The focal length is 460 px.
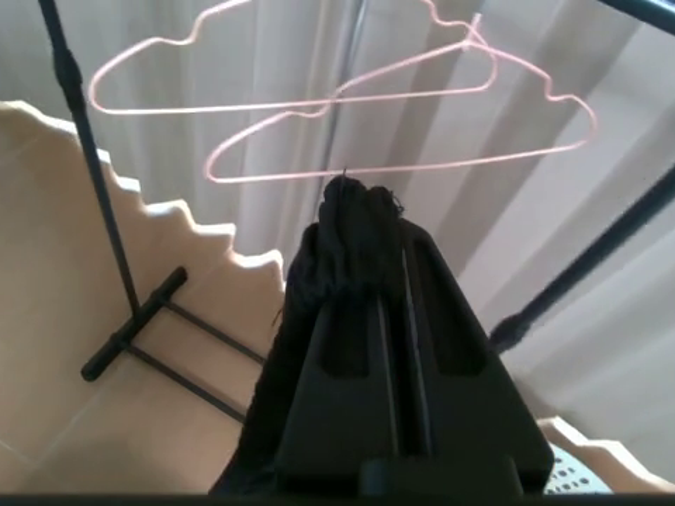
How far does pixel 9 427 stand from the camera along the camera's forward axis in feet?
3.648

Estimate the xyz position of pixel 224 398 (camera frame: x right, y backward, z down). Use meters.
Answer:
(-0.306, -1.253, 0.394)

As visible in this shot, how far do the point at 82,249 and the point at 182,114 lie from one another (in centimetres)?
58.3

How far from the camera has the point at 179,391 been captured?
1.241m

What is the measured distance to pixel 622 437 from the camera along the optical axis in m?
1.250

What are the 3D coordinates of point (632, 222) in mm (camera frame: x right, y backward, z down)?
(240, -365, -25)

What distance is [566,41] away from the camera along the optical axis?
655 mm

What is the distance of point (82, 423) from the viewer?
1.149 metres

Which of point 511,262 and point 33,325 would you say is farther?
point 33,325

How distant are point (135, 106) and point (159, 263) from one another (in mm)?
474

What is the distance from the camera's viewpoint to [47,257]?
1.388 meters

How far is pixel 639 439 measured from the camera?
1.215 meters

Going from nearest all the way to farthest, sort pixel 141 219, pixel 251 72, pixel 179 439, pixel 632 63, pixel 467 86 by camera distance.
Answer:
pixel 632 63, pixel 467 86, pixel 251 72, pixel 179 439, pixel 141 219

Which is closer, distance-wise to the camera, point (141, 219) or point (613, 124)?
point (613, 124)

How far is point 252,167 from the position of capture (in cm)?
116.5

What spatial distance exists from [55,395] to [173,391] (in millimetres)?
282

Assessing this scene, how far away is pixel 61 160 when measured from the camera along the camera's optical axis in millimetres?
1609

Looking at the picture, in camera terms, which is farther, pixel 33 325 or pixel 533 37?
pixel 33 325

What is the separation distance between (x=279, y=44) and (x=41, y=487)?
1102 millimetres

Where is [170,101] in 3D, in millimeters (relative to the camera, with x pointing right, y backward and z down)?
(-417, -1160, -380)

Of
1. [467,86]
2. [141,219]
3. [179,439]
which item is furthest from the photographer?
[141,219]

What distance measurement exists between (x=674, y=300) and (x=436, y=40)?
664mm

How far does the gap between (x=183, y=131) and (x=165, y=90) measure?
10.9 centimetres
